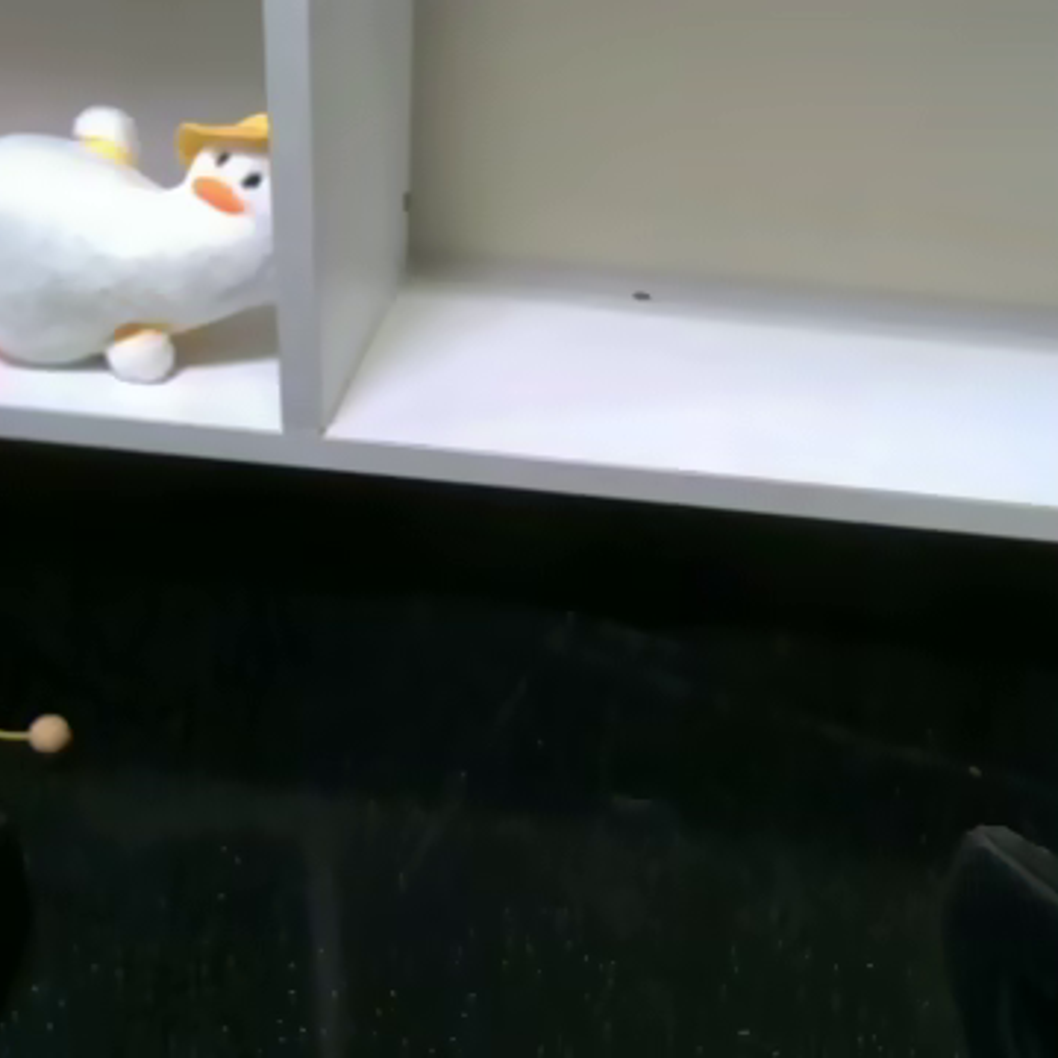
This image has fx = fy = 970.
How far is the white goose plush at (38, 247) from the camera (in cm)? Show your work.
Real size ≈ 7.6 cm
Opposite edges: (34, 362), (42, 136)
Size in pixels = √((42 − 34)² + (362 − 136)²) = 226 px
Distance = focal length × real size ÷ size in pixels = 970 × 7.6 ÷ 226 = 32.6 cm
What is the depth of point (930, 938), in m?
0.272
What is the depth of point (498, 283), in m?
0.448
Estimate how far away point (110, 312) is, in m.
0.331
